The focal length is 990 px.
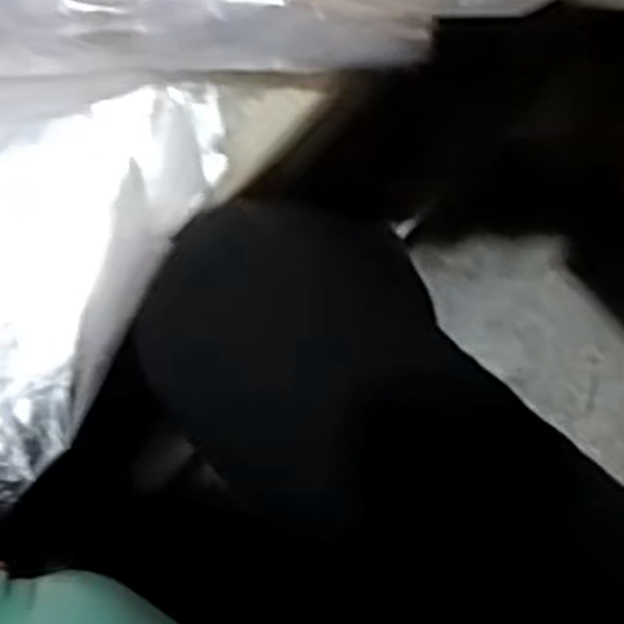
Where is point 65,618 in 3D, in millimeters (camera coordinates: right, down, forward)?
(-103, 129, 409)

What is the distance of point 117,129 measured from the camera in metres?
0.53

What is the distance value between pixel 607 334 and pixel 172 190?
0.71 m

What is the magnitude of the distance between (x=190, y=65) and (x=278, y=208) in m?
0.08

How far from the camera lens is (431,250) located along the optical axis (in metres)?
1.13

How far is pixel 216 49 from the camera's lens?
1.640ft

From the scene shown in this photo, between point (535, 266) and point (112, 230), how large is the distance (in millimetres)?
687

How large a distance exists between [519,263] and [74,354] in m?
0.69

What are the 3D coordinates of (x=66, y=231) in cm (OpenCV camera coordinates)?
(-12.2, -3.8, 51.9)

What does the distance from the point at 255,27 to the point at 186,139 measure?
0.07 meters

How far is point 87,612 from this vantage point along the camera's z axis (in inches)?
16.47

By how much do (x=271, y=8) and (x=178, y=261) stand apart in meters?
0.12

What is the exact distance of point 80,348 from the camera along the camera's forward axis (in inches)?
20.52

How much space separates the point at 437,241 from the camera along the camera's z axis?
1.13 m

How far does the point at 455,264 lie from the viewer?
3.722 feet

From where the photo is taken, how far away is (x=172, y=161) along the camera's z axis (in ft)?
1.70

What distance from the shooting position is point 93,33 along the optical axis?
49.1 cm

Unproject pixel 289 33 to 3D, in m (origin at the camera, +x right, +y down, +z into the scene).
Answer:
(-0.009, -0.129, 0.494)
